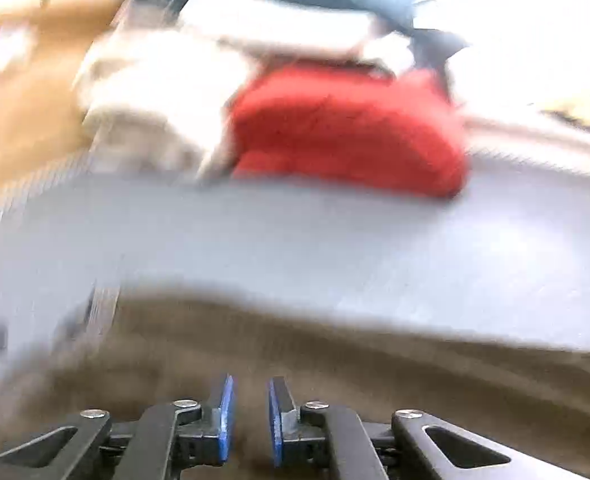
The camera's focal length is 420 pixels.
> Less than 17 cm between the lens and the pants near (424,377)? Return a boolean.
False
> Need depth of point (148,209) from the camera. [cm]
Around 95.4 cm
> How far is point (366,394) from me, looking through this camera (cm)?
Around 40.3 cm
